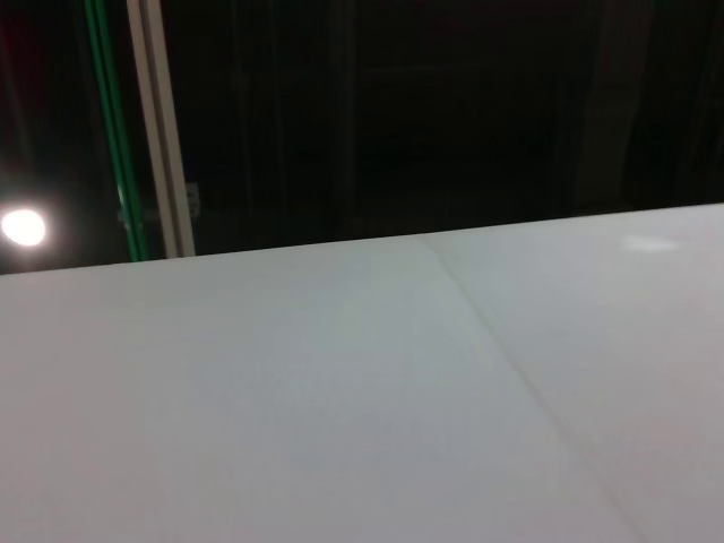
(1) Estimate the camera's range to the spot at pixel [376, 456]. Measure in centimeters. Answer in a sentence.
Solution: The depth of the spot at pixel [376, 456] is 75.6 cm.
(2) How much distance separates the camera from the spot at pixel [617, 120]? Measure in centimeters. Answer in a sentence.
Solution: The estimated depth of the spot at pixel [617, 120] from the camera is 319.4 cm.
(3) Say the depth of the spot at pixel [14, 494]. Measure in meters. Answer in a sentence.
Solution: The distance from the camera to the spot at pixel [14, 494] is 0.708 m.
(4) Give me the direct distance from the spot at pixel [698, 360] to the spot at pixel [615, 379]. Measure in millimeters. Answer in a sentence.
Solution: From the spot at pixel [698, 360] to the spot at pixel [615, 379] it is 131 mm.
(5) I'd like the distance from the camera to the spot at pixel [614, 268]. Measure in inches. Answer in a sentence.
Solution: From where the picture was taken, the spot at pixel [614, 268] is about 45.9 in away.
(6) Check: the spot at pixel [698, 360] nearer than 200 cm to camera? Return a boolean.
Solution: true
